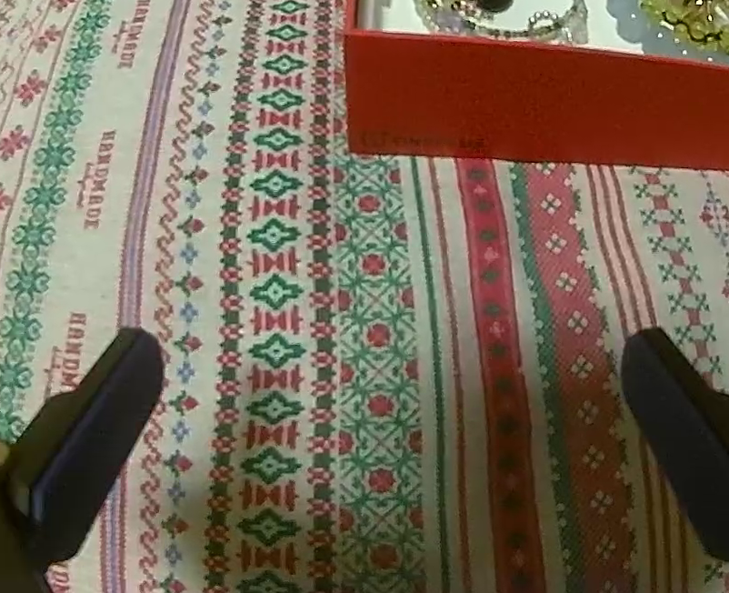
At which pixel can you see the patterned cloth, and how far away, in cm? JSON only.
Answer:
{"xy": [266, 244], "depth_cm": 17.4}

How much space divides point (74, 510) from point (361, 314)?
10.8cm

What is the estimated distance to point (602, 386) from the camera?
0.16 metres

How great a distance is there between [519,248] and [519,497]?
0.261 ft

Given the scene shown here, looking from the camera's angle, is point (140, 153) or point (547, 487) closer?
point (547, 487)

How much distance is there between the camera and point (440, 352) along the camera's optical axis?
16.6cm

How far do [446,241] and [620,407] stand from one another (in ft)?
0.26

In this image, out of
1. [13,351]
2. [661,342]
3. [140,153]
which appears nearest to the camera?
[661,342]

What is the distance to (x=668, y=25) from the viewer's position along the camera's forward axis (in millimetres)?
153

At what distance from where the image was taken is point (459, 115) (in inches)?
6.50

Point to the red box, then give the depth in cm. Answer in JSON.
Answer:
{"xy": [581, 98], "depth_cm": 15.2}

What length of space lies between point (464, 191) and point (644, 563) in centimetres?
13.6

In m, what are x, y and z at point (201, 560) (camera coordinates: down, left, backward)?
(0.077, 0.046, -0.143)

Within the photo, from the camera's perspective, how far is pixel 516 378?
0.16 metres

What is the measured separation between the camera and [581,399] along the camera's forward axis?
6.36 inches

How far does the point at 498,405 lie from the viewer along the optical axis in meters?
0.16

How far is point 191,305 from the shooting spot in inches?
6.75

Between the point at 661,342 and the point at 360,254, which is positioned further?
the point at 360,254

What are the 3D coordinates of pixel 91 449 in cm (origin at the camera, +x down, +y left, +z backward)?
(2.8, 4.5, -8.4)
